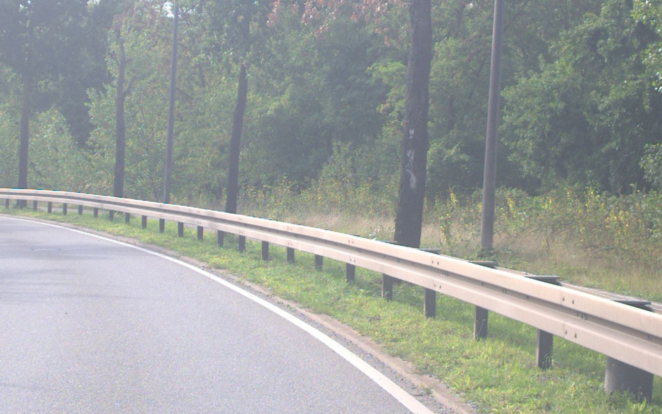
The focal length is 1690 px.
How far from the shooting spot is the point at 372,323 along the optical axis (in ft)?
52.5

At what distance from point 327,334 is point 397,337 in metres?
1.56

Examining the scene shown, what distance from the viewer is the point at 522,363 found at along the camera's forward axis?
1235cm

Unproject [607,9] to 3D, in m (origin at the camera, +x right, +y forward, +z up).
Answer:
(8.98, 55.10, 6.37)

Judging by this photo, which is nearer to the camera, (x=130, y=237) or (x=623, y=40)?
(x=130, y=237)

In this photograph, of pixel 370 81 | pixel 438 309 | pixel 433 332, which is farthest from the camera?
pixel 370 81

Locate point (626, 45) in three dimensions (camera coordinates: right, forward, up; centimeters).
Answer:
(771, 4423, 418)

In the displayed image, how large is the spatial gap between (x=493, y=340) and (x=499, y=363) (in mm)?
1450

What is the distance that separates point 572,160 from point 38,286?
2526cm

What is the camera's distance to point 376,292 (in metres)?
19.8

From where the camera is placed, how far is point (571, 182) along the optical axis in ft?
152

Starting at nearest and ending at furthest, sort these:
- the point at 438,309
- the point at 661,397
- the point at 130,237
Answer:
the point at 661,397, the point at 438,309, the point at 130,237

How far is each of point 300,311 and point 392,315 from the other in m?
1.79

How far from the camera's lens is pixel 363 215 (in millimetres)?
41080

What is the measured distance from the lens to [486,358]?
1276cm

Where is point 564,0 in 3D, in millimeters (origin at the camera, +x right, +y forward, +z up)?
(7638, 55309, 6702)

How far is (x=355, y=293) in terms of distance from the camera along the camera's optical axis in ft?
61.9

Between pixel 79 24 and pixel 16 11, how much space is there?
14.8ft

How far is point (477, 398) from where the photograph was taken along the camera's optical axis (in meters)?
10.7

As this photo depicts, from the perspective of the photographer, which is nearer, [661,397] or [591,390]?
[661,397]

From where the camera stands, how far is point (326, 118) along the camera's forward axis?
199 ft

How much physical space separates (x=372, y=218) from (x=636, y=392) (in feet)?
103

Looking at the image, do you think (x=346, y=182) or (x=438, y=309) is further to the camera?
(x=346, y=182)
